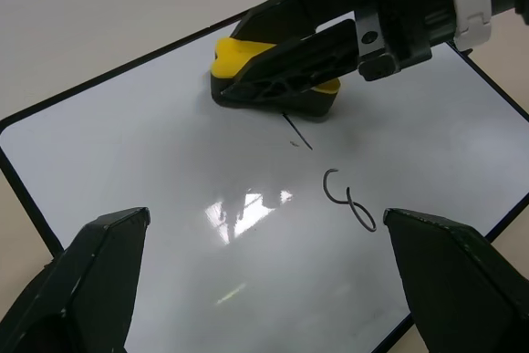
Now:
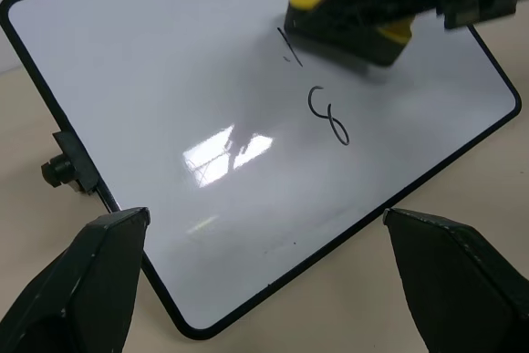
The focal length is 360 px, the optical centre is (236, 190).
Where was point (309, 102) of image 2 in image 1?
[325, 188]
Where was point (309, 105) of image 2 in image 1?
[325, 191]
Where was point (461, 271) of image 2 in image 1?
on the gripper
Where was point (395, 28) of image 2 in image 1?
moved
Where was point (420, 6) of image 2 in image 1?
moved
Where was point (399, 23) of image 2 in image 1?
moved
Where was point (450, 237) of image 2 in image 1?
on the gripper
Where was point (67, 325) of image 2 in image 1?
on the gripper
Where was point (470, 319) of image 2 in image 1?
on the gripper
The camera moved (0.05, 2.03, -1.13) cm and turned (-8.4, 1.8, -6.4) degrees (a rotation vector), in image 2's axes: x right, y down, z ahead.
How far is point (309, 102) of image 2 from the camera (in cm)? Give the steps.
Match in image 1: (325, 188)
Lens distortion: small
With the camera's turn undone = (325, 188) rotated by (8.4, -1.8, 6.4) degrees = (317, 145)
Shift in y = 145 − 102 = 43 px
Pixels from centre = 145 − 190 = -45 px
Depth = (focal length × move down − pixels from centre × move ahead) ÷ shift = (360 × 2.03 − (-45) × (-1.13)) ÷ 43 = (730.8 − 50.85) ÷ 43 = 679.95 ÷ 43 = 15.8 cm
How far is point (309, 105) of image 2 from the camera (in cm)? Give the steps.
Match in image 1: (325, 191)
Lens distortion: small
With the camera's turn undone = (325, 191) rotated by (8.4, -1.8, 6.4) degrees = (316, 148)
Shift in y = 148 − 105 = 43 px
Pixels from centre = 148 − 190 = -42 px
Depth = (focal length × move down − pixels from centre × move ahead) ÷ shift = (360 × 2.03 − (-42) × (-1.13)) ÷ 43 = (730.8 − 47.46) ÷ 43 = 683.34 ÷ 43 = 15.9 cm
